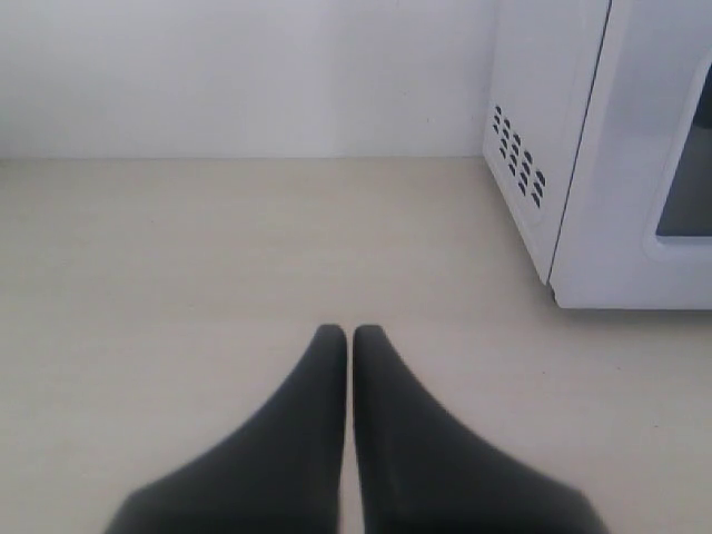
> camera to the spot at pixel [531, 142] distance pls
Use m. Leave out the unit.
0.459
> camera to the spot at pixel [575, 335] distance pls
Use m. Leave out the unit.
0.421
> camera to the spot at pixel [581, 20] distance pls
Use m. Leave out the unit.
0.349
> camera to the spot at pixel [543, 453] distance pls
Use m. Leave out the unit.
0.337
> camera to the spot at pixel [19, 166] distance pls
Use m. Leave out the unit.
0.713
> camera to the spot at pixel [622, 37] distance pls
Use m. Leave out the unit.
0.302
